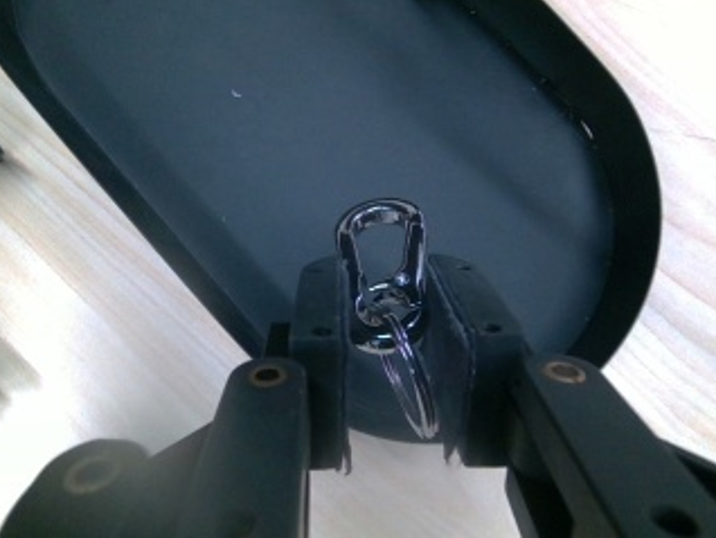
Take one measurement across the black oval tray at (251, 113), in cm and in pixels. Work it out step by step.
Real span ≈ 20.5 cm
Opposite edges: (100, 181), (656, 181)
Span in the image = 656 - 100 = 556 px
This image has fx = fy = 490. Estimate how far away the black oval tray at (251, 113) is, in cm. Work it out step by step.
Depth = focal length × real span / span in the image = 490 × 20.5 / 556 = 18.1 cm
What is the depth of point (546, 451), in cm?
6.3
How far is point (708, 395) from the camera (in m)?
0.186
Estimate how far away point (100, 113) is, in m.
0.201
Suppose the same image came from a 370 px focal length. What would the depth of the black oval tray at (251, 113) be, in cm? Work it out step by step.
Depth = focal length × real span / span in the image = 370 × 20.5 / 556 = 13.6 cm
